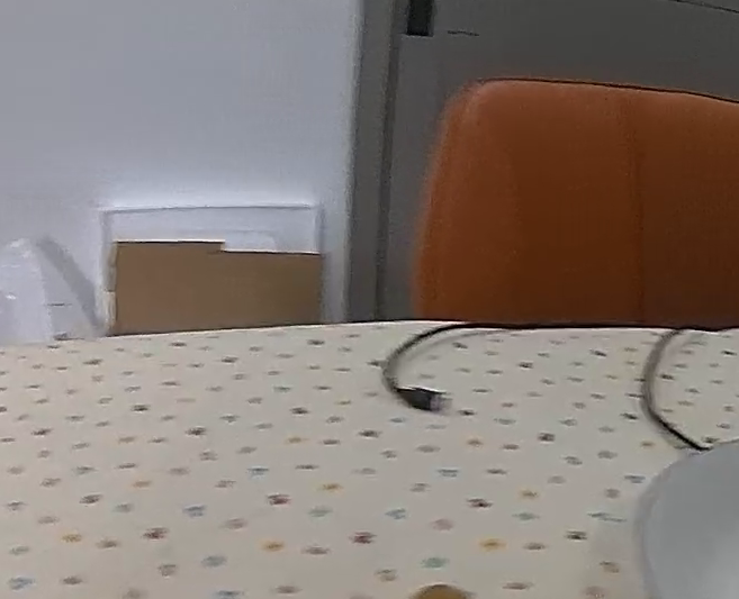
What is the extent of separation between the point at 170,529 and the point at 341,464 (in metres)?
0.089

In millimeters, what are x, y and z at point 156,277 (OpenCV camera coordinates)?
(-440, -56, 1696)

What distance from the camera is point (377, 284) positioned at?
70.00 inches

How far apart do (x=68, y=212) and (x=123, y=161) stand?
0.540 feet

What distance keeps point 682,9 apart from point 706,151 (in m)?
1.040

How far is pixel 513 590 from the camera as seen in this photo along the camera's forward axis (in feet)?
0.984

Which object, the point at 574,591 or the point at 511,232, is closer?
the point at 574,591

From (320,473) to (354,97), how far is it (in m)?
1.357

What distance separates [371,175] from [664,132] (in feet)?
3.307

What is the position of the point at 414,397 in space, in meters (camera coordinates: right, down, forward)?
(0.024, 0.052, 0.450)

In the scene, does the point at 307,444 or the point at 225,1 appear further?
the point at 225,1

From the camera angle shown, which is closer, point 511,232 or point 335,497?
point 335,497

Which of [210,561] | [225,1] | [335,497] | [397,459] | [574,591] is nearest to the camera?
[574,591]

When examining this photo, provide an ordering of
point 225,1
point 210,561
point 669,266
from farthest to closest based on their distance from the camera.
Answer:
point 225,1
point 669,266
point 210,561

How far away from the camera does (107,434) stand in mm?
420

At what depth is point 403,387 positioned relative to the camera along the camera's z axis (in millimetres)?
467

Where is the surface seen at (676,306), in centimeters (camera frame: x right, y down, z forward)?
(28.0, 0.2, 73.5)

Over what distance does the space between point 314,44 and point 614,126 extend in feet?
3.393

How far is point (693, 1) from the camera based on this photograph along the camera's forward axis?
159.2cm

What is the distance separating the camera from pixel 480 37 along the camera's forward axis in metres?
1.619

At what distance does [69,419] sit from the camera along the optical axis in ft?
1.437

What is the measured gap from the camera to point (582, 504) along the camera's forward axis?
0.354 metres

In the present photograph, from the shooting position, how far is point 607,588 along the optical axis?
0.974 feet
